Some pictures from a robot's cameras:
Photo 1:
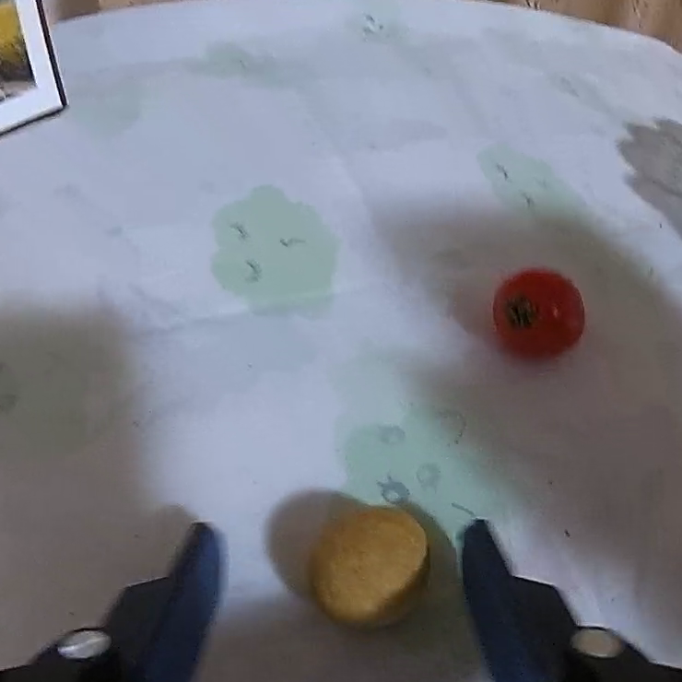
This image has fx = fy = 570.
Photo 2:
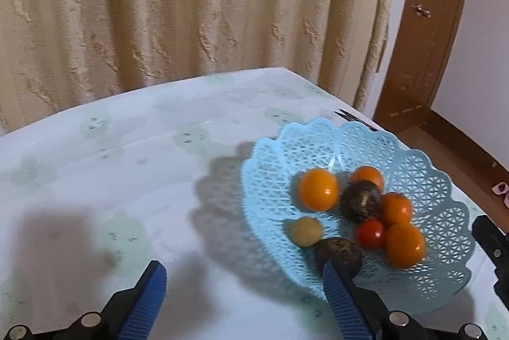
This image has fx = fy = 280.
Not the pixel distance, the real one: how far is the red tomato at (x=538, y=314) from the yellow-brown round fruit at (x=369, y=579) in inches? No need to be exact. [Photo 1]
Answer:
4
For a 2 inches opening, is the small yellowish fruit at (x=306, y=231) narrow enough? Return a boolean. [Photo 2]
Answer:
True
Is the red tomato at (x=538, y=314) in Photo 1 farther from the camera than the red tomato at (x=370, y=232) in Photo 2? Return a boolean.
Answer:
False
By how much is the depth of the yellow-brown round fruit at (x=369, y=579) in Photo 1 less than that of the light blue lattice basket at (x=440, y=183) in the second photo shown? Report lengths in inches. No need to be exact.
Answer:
5
